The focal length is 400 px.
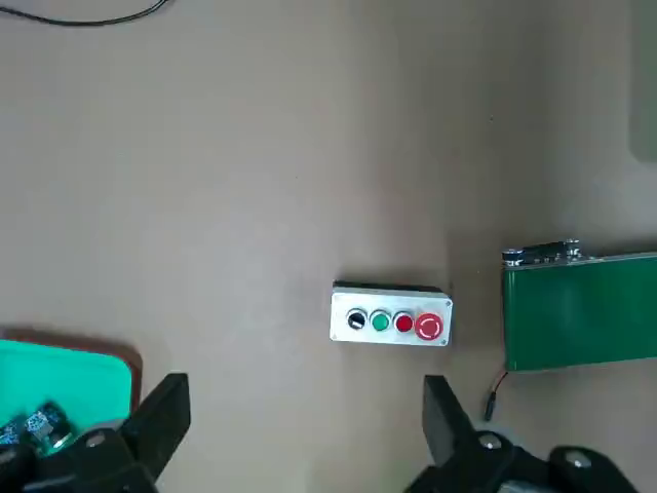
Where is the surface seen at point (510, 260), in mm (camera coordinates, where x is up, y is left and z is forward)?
(-12, -254, 559)

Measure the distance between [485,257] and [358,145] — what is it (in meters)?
0.260

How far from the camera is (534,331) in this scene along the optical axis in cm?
57.3

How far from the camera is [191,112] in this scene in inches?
22.94

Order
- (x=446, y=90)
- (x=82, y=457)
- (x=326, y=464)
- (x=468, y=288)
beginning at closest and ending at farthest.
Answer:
(x=82, y=457) < (x=446, y=90) < (x=468, y=288) < (x=326, y=464)

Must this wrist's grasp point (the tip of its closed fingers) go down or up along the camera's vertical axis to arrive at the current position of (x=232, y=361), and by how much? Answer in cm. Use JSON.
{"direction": "down", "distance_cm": 12.6}

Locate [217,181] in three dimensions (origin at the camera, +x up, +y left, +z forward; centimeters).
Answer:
(10.7, 17.0, 59.9)

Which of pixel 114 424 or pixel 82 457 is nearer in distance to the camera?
pixel 82 457

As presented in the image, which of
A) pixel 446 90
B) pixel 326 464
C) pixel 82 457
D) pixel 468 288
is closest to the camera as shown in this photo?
pixel 82 457

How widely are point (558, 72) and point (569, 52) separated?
0.029m

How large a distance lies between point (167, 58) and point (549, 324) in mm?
672

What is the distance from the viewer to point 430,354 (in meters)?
0.645

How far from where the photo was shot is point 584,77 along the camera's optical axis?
1.883ft

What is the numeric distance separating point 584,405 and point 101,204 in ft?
2.765

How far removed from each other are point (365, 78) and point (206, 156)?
0.260 meters

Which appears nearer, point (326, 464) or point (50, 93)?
point (50, 93)

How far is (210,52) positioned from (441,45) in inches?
13.06

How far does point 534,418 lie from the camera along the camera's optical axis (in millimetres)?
662

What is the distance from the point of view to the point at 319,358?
25.42 inches

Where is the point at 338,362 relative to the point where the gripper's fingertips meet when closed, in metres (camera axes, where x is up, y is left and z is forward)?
(-0.128, -0.021, 0.491)

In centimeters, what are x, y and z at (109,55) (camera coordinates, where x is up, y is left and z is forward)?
(28.4, 31.9, 57.0)

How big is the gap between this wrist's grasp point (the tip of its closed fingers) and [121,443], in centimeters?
7.3

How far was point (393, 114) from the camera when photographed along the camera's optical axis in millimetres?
583

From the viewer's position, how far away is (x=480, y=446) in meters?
0.094

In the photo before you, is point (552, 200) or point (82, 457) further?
point (552, 200)

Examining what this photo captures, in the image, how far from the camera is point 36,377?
641 mm

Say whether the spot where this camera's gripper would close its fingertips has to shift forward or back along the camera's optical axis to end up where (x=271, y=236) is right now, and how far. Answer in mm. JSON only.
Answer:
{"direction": "forward", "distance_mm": 457}
